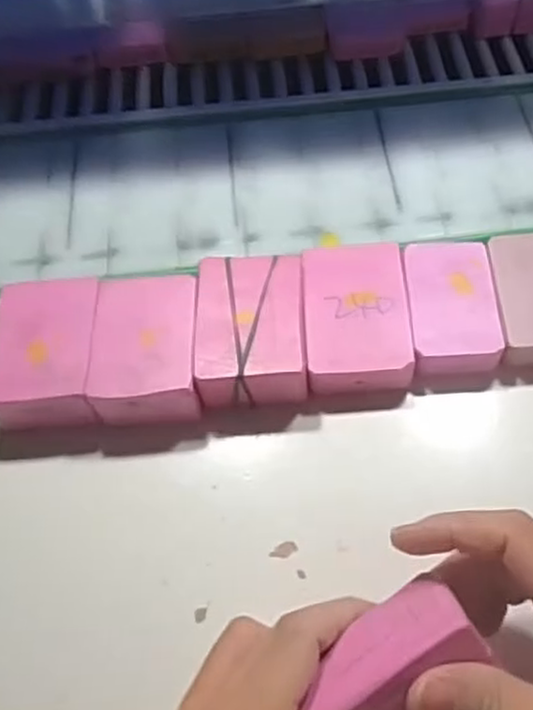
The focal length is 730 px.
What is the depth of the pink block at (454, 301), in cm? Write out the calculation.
Opposite edges: (446, 242), (463, 375)
True span ≈ 7.1 cm
Span in pixels = sqrt((463 - 446)^2 + (375 - 242)^2) = 134 px
Depth = focal length * true span / span in pixels = 730 * 7.1 / 134 = 38.7 cm
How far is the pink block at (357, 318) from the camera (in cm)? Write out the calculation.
Opposite edges: (360, 244), (359, 391)
True span ≈ 7.7 cm
Span in pixels = sqrt((360 - 359)^2 + (391 - 244)^2) = 147 px
Depth = focal length * true span / span in pixels = 730 * 7.7 / 147 = 38.2 cm
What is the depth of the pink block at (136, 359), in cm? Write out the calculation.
Opposite edges: (142, 277), (142, 423)
True span ≈ 7.3 cm
Span in pixels = 423 - 277 = 146 px
Depth = focal length * true span / span in pixels = 730 * 7.3 / 146 = 36.5 cm
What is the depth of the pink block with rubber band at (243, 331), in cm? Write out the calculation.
Opposite edges: (251, 257), (251, 404)
True span ≈ 7.5 cm
Span in pixels = 404 - 257 = 147 px
Depth = focal length * true span / span in pixels = 730 * 7.5 / 147 = 37.2 cm
